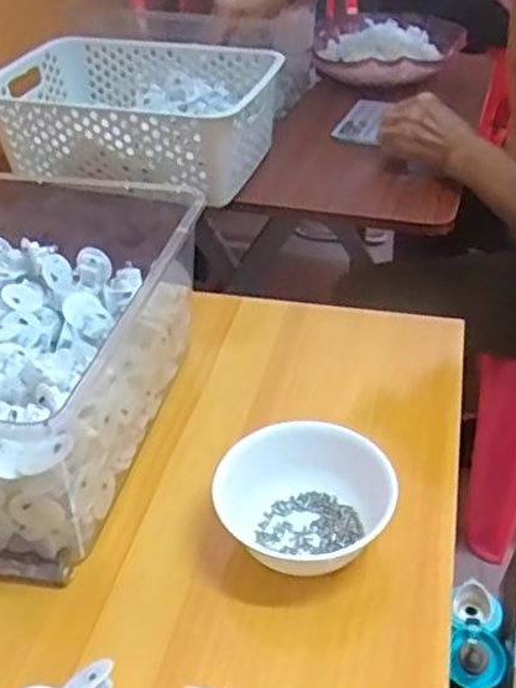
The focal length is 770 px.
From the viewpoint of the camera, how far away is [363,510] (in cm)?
52.1

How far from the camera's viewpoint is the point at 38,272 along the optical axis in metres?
0.664

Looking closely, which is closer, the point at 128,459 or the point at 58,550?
the point at 58,550

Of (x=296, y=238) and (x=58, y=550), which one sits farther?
(x=296, y=238)

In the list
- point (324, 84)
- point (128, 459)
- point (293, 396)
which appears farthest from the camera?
point (324, 84)

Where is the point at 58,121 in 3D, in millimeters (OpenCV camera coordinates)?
(-213, -237, 829)

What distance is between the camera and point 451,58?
3.582 feet

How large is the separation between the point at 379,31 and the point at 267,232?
0.445 metres

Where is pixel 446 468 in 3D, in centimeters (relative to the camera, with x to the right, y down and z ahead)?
(17.2, 11.4, 69.8)

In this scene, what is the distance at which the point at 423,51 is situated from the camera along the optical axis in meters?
1.122

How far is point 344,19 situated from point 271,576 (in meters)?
0.961

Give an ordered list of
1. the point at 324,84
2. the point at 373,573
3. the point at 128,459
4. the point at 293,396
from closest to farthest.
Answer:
the point at 373,573 → the point at 128,459 → the point at 293,396 → the point at 324,84

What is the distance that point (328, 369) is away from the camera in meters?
0.720

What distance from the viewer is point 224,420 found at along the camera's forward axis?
2.394 ft

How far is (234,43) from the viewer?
3.110 feet

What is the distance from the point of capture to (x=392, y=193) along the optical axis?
855mm

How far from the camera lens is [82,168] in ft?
2.806

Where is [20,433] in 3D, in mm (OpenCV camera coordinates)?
(-125, 47, 411)

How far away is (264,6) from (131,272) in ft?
1.461

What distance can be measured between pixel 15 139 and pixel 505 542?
2.701ft

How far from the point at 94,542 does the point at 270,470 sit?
128 mm

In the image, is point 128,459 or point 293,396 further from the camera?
point 293,396

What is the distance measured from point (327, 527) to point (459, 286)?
46.9 cm
